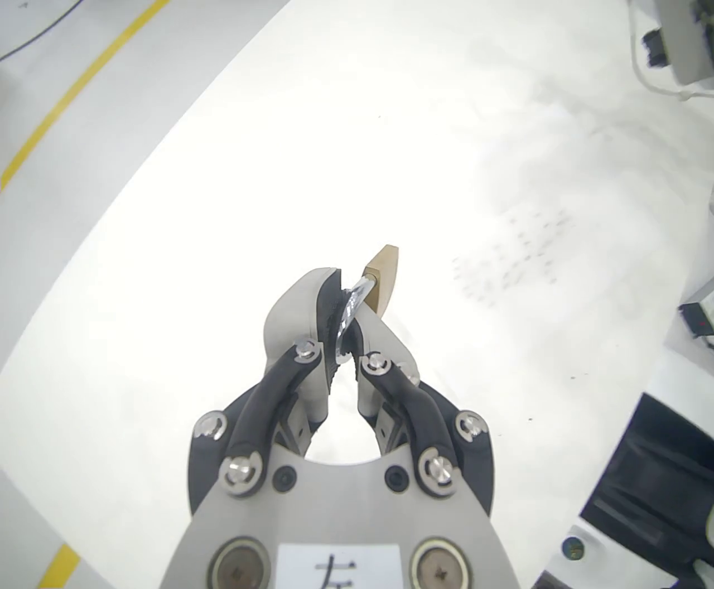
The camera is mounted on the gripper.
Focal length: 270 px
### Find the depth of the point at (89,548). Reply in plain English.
Around 243 millimeters.

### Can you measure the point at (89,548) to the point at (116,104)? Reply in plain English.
Around 1754 millimeters, point to point.

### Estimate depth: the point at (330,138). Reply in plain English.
Close to 296 millimeters.

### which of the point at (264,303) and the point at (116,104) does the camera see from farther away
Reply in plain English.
It's the point at (116,104).

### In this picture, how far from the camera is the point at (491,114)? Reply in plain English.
It's roughly 293 millimeters from the lens.

